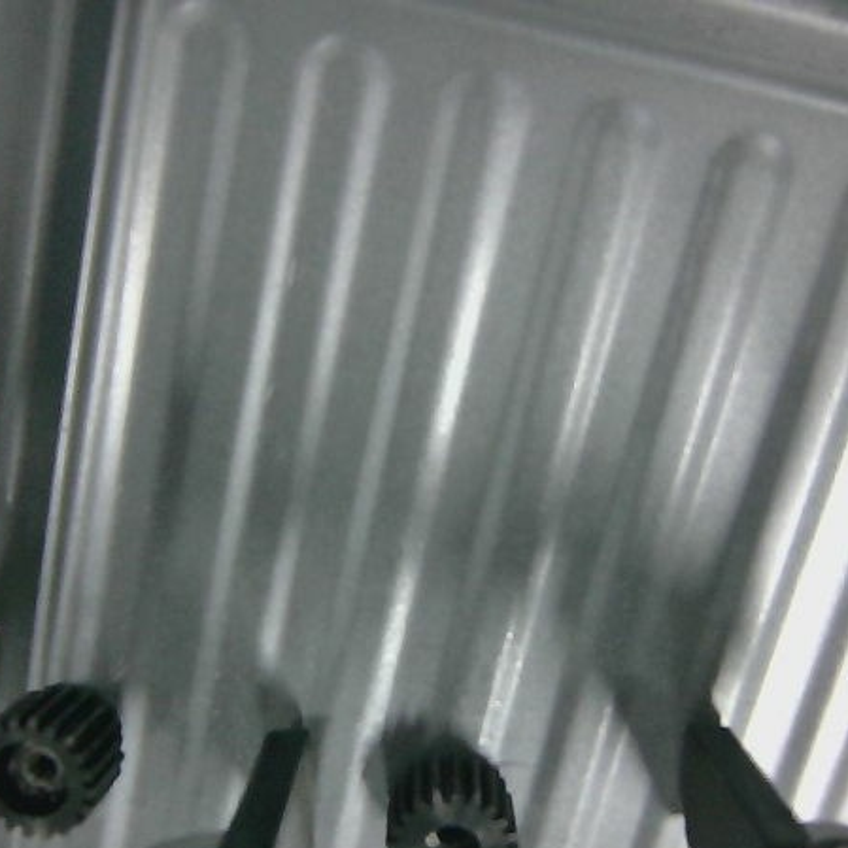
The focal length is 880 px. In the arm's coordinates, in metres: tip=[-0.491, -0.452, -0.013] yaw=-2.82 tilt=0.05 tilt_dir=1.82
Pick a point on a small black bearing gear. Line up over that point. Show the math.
Small black bearing gear: pixel (46, 756)
Where the gripper would land: (495, 769)
Offset right in the image ≈ -0.073 m
Offset up in the image ≈ 0.015 m
Image right, in the arm's axes = (cos(yaw), sin(yaw)) = (cos(-2.82), sin(-2.82)) = (-0.949, -0.316)
Image up, in the arm's axes = (-sin(yaw), cos(yaw)) = (0.316, -0.949)
Move = offset right · image right + offset up · image up = -0.073 · (-0.949, -0.316) + 0.015 · (0.316, -0.949) = (0.074, 0.009) m
New position = tip + move = (-0.491, -0.452) + (0.074, 0.009) = (-0.417, -0.443) m
Distance to move = √(0.074² + 0.009²) = 0.075 m
Already lined up (within 0.02 m)? 0.075 ≥ 0.02, so no
